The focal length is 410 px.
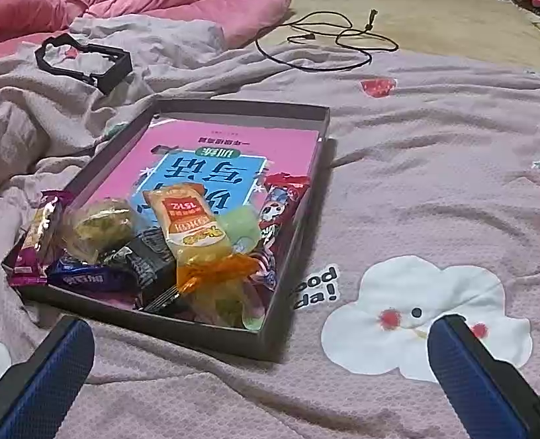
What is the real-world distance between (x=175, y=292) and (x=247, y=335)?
5.7cm

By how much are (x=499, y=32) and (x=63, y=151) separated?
1089mm

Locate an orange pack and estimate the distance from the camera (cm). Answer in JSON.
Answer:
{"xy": [192, 229], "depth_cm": 25.2}

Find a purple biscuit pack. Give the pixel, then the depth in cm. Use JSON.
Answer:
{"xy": [38, 237], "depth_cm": 27.1}

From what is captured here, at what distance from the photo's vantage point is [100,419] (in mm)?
222

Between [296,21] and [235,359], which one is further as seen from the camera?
[296,21]

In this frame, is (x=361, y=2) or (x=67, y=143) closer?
(x=67, y=143)

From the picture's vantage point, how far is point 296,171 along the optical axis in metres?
0.40

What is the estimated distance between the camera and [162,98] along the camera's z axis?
1.613 ft

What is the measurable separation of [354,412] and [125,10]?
952 millimetres

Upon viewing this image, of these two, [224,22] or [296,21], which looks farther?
[296,21]

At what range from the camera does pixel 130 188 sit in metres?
0.40

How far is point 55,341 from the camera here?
9.1cm

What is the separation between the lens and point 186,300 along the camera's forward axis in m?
0.26

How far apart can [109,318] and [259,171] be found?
211 mm

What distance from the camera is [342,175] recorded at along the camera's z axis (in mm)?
400

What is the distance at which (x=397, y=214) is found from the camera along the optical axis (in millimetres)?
338

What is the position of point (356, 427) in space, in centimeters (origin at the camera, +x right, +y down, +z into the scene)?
(5.0, 12.2, 21.1)

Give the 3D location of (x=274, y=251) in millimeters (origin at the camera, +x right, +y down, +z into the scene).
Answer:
(3, 23, 288)

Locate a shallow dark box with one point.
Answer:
[308, 163]
